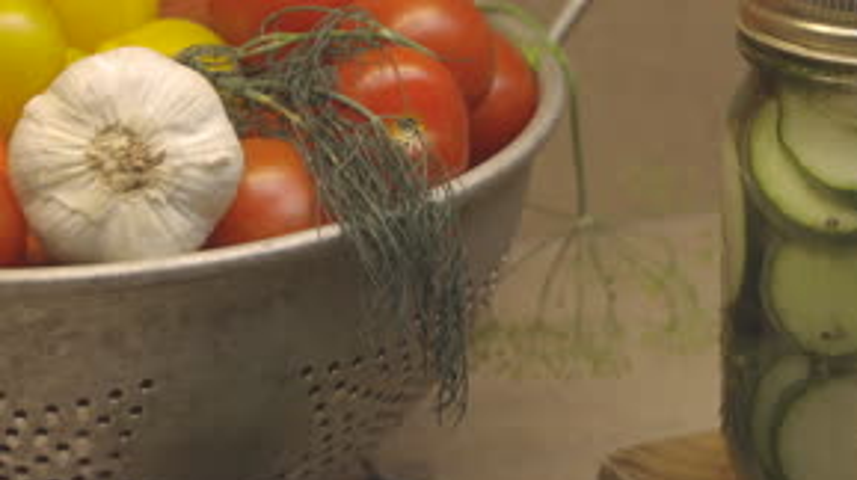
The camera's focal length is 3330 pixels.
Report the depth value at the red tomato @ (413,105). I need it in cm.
79.9 centimeters
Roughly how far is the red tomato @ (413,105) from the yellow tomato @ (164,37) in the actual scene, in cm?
6.7 centimeters
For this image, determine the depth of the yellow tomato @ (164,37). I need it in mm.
816 millimeters
